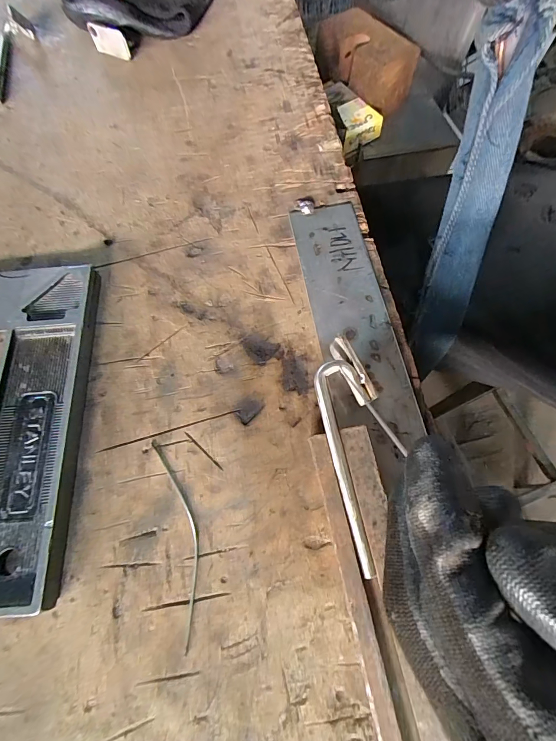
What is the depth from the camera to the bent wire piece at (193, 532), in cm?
17.4
